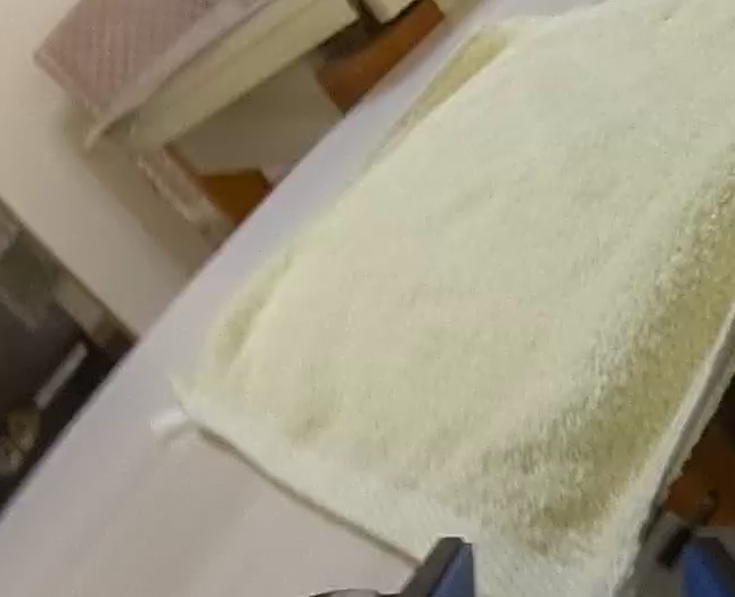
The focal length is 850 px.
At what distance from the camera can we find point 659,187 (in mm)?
241

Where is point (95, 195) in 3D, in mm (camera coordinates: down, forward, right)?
(-244, 1947, -653)

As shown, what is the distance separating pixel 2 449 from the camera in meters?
3.175

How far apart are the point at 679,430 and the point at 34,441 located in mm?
3237

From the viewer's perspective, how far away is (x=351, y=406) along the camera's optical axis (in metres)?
0.273

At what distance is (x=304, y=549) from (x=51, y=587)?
0.597 ft

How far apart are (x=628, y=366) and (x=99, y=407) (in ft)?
1.206

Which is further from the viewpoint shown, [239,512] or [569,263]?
[239,512]

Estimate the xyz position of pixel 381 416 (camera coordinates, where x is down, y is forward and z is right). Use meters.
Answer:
(0.035, 0.256, 0.004)

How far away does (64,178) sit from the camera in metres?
1.912

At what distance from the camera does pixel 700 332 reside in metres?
0.188

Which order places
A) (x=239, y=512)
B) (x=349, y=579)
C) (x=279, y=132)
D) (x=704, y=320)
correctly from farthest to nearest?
(x=279, y=132), (x=239, y=512), (x=349, y=579), (x=704, y=320)

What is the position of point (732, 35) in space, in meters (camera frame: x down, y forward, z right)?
(-0.098, 0.281, 0.128)

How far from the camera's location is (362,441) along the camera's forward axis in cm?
25.3

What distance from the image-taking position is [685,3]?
0.332 meters

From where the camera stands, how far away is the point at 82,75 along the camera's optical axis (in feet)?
5.782

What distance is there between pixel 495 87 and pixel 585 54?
54 mm

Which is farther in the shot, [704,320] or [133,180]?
[133,180]

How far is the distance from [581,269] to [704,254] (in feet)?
0.137

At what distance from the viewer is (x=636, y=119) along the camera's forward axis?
11.16 inches

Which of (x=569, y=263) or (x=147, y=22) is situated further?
(x=147, y=22)

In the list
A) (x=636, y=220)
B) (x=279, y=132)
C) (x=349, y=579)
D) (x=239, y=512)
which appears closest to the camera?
(x=349, y=579)

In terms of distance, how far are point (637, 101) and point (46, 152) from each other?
1827 mm
